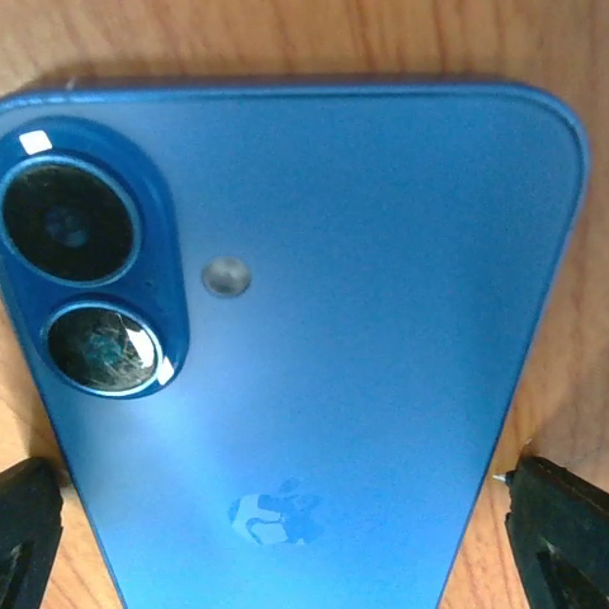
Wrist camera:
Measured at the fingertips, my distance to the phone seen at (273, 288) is 0.049 meters.
